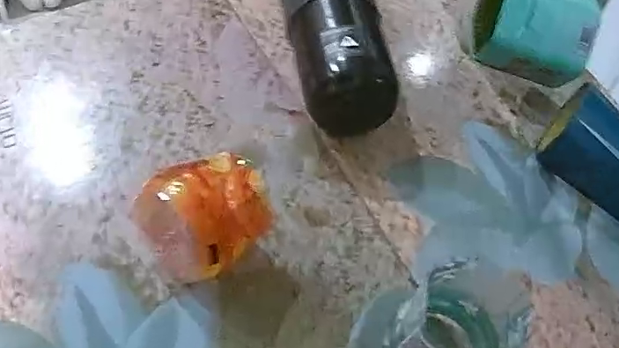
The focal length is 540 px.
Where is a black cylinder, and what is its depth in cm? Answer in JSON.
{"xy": [334, 19], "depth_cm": 36.6}
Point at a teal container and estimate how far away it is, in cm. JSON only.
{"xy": [534, 19], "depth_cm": 40.3}
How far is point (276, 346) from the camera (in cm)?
31.3
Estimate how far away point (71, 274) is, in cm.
31.6
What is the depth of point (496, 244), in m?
0.373
